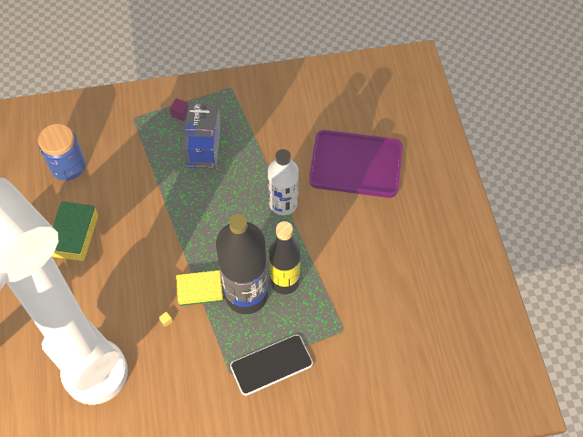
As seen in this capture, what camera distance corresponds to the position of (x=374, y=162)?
5.820 feet

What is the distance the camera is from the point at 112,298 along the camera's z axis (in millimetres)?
1619

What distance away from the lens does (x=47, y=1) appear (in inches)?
123.81

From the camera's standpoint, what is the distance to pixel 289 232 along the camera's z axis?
56.28 inches

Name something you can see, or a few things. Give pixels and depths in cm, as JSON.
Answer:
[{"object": "sponge", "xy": [199, 288], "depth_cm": 159.8}, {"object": "bottle", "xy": [242, 265], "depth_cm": 139.9}]

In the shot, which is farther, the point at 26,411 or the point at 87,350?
the point at 26,411

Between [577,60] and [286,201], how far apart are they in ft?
6.00

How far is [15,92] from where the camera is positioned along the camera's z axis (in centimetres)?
292.9

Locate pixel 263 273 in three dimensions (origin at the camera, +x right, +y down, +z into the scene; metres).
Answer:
(-0.052, 0.103, 1.486)

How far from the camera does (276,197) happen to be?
1649 mm

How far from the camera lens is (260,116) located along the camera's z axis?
183.6 cm

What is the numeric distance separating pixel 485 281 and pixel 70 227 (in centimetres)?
86.6

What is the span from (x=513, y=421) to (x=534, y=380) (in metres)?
0.10

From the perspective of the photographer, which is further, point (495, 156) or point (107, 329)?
point (495, 156)

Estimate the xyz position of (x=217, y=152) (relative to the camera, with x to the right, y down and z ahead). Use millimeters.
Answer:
(-166, -148, 1775)

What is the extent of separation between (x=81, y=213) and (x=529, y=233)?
1.58m

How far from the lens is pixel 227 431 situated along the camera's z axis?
1490mm

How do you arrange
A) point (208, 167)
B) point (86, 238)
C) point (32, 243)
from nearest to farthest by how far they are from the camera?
point (32, 243) → point (86, 238) → point (208, 167)
